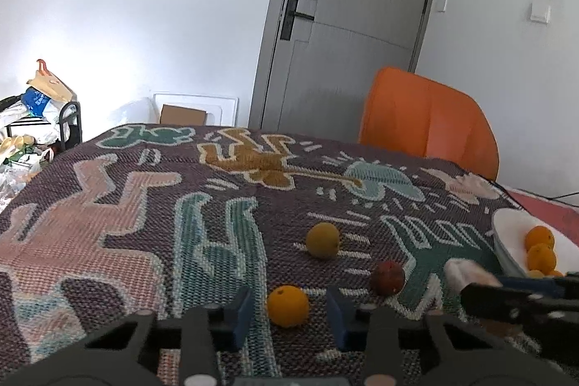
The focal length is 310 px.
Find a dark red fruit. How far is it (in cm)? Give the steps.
Position in the image: (388, 277)
Edge pixels: (387, 260), (387, 297)
Size in pixels = 297 - 260 = 37 px
Physical size ~ 2.6 cm
Depth = focal length * physical size / size in pixels = 310 * 2.6 / 37 = 21.8 cm
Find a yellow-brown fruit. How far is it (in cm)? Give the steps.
Position in the image: (322, 240)
Edge pixels: (320, 259), (325, 222)
Size in pixels = sqrt((325 - 320)**2 + (259 - 222)**2) = 37 px
Physical size ~ 2.8 cm
Depth = focal length * physical size / size in pixels = 310 * 2.8 / 37 = 23.5 cm
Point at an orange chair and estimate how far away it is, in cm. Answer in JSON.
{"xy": [427, 131], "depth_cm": 77.2}
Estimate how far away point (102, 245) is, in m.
0.189
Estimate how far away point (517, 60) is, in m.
0.834
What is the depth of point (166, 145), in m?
0.347
